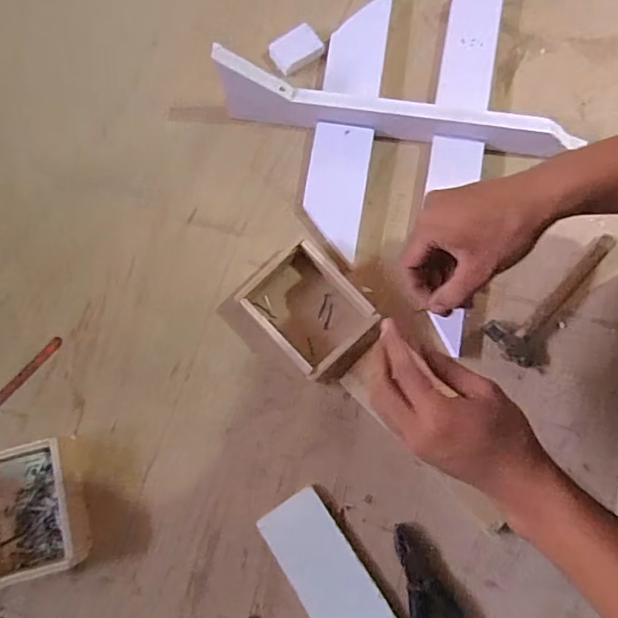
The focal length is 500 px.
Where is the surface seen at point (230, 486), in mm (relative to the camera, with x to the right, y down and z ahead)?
(-84, 190, 532)

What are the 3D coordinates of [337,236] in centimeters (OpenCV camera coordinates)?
(3.3, -8.5, 58.3)

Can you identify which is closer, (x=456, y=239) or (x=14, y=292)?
(x=456, y=239)

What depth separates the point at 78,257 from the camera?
60.8 centimetres

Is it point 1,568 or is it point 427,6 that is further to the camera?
point 427,6

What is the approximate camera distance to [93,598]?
0.496 meters

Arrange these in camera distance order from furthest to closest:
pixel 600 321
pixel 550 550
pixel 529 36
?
pixel 529 36 → pixel 600 321 → pixel 550 550

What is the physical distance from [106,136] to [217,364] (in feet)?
1.123

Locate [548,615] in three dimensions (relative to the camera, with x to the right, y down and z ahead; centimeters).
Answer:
(24.9, 31.9, 51.7)

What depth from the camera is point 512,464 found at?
34.5 centimetres

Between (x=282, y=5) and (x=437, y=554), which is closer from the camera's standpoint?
(x=437, y=554)

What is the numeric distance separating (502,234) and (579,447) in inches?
12.13

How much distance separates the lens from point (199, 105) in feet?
2.133

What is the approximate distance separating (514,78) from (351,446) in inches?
19.74

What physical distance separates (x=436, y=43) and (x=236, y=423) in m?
0.547

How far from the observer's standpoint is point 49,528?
52.1 cm

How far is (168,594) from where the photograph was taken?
0.489m

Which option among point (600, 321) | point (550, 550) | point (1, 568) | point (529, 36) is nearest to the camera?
point (550, 550)

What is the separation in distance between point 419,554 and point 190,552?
24.1 centimetres

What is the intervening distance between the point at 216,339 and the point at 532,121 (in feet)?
1.454

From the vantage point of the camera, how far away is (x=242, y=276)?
60.5 cm

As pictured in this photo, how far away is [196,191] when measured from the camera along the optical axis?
623 millimetres

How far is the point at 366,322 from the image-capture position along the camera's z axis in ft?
1.798
